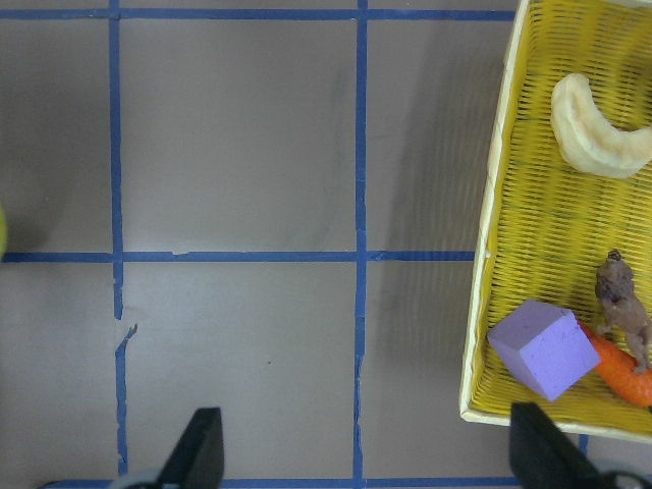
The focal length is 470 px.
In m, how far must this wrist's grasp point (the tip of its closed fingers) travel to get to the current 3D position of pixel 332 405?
0.342

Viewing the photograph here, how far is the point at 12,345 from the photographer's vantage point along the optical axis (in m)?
0.478

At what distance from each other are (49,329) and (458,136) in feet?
1.493

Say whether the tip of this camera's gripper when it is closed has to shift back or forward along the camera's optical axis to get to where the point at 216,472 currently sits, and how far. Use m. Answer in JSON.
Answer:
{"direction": "back", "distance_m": 0.022}

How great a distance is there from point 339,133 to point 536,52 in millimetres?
201

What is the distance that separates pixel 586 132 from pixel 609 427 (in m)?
0.259

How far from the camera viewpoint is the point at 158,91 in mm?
462

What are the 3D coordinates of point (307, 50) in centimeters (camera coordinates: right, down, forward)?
(-2.0, -19.1, 46.1)

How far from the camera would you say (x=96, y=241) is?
18.55 inches

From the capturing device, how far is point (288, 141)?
467 millimetres

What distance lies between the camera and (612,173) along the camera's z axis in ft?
1.422

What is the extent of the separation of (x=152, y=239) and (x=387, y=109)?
26.7 centimetres

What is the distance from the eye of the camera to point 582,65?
453mm

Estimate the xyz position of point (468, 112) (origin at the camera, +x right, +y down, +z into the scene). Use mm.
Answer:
(139, -132, 468)

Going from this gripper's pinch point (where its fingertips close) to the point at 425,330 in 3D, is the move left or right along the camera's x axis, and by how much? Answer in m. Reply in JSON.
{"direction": "right", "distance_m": 0.088}

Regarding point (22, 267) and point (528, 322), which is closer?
point (528, 322)

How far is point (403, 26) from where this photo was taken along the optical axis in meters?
0.461

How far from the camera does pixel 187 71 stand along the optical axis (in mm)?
461

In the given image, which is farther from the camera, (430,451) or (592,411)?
(430,451)

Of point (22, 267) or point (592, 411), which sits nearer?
point (592, 411)

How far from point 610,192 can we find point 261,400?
40.8 cm

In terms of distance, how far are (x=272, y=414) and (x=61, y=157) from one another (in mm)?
332

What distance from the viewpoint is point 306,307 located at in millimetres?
478

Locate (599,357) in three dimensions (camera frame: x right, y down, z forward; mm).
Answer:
(239, 97, 413)

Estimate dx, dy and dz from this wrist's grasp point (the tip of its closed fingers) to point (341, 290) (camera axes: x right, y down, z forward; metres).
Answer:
(0.002, -0.013, 0.317)
